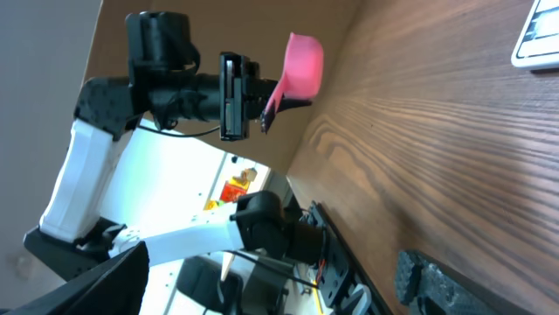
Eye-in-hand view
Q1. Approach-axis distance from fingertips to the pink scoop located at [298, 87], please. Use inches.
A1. 9.2 in

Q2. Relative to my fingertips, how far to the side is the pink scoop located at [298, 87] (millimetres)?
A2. right by 21 mm

